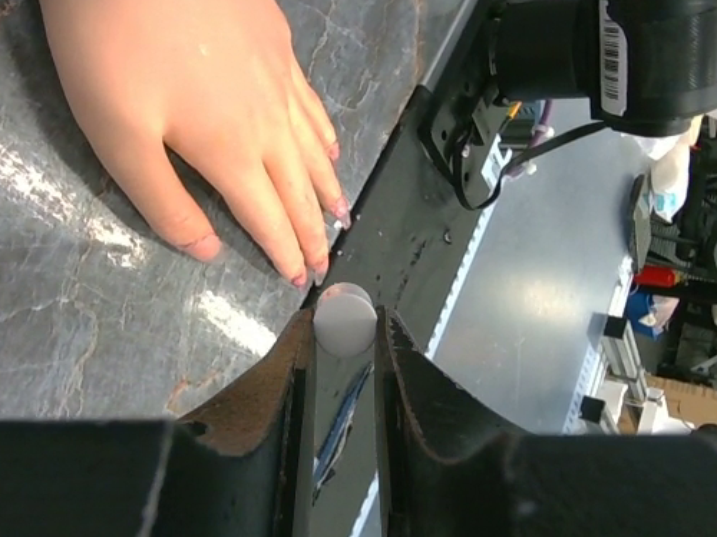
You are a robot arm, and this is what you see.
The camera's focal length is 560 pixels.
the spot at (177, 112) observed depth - 17cm
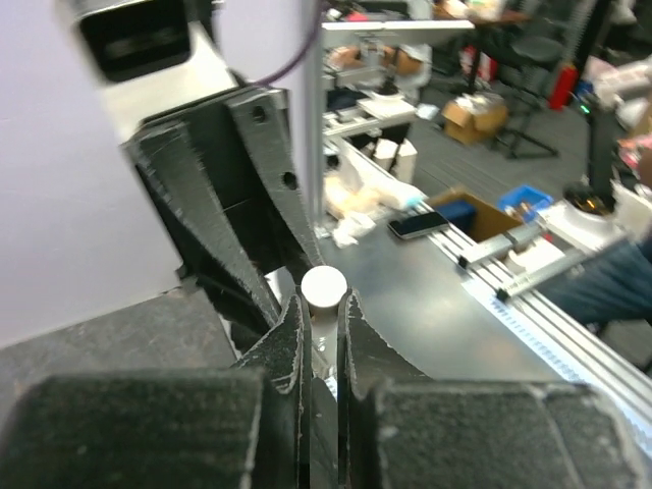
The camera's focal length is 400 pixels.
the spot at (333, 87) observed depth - 94cm
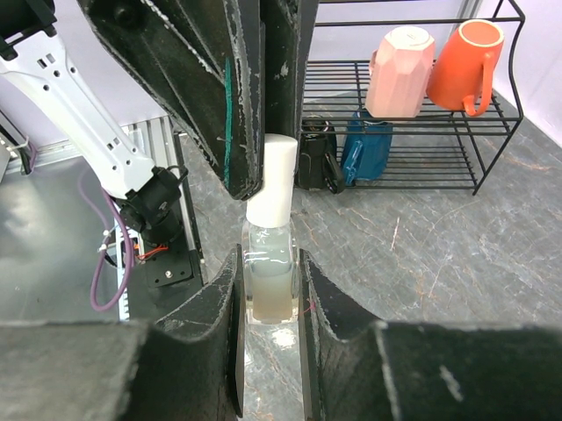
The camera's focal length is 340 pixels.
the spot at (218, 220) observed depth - 60cm
